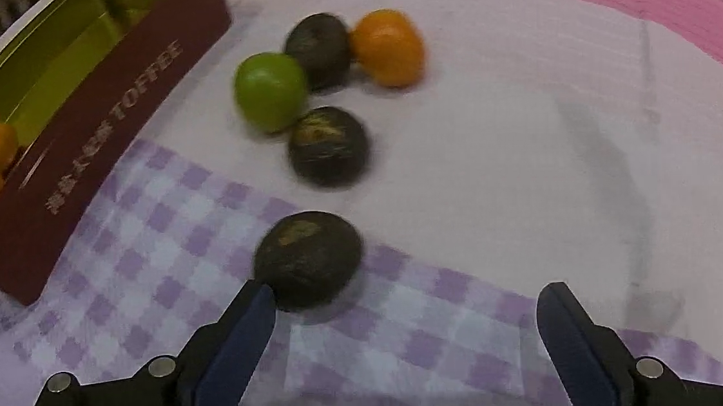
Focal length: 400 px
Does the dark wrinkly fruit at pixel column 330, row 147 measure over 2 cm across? yes
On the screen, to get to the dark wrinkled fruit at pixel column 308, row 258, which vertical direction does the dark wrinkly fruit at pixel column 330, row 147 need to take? down
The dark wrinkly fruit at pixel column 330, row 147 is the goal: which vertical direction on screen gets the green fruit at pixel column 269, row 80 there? down
